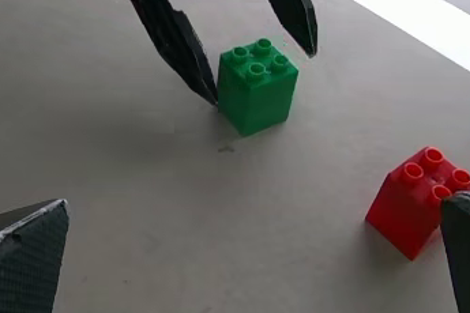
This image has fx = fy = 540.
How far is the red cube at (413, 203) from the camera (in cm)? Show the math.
True size ≈ 4.6 cm
Endpoints: (383, 236), (450, 163)
Size in the image = √((450 − 383)² + (236 − 163)²) = 99 px
Depth = focal length × true size / size in the image = 540 × 4.6 / 99 = 25.1 cm
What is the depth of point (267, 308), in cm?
22.7
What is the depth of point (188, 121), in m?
0.291
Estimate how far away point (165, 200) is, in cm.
25.8
